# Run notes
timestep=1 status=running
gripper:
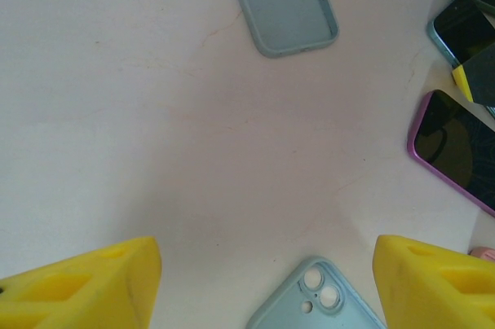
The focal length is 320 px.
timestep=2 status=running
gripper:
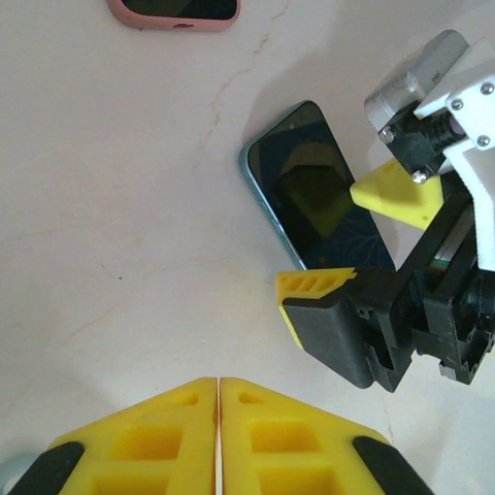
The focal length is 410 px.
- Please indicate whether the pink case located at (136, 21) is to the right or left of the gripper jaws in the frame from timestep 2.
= left
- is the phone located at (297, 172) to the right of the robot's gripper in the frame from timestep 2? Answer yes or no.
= yes
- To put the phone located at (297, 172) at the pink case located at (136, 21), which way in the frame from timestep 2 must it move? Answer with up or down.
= up
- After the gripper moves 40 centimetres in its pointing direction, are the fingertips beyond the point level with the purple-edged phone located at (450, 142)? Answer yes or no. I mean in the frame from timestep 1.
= yes
